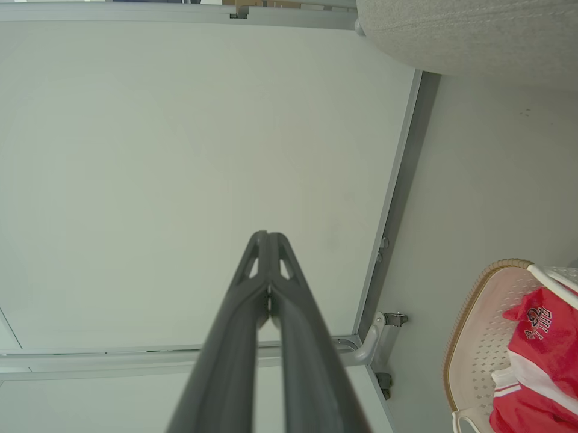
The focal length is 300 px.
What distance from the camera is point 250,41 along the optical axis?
0.624 metres

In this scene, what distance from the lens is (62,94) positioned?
1.961 ft

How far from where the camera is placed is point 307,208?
83.2cm

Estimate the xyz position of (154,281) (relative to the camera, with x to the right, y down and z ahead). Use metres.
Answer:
(-0.409, 0.198, 0.859)

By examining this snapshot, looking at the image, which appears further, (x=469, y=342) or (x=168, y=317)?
(x=168, y=317)

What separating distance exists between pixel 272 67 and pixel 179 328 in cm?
84.6

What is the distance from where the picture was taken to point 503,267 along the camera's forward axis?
40.9cm

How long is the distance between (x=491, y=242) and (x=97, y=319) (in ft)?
3.583

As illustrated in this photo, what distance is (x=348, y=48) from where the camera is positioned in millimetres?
663

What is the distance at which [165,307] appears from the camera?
911 millimetres

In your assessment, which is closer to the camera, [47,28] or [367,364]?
[47,28]

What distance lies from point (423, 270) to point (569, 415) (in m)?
0.456

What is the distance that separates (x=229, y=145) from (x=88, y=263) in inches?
21.28

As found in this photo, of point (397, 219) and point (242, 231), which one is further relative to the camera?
point (397, 219)

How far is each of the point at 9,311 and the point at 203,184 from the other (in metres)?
0.771

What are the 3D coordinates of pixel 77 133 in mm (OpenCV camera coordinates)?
(-497, -196, 639)

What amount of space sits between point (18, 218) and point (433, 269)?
109.4 cm

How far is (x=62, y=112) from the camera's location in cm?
61.3

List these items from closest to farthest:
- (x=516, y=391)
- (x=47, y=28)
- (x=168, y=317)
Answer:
1. (x=516, y=391)
2. (x=47, y=28)
3. (x=168, y=317)

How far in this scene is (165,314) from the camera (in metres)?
0.924

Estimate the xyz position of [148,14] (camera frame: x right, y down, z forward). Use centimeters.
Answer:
(-29.0, -42.0, 57.0)

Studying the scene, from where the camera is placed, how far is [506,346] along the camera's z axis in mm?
494

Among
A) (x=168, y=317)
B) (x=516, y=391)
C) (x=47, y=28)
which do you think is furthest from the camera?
(x=168, y=317)
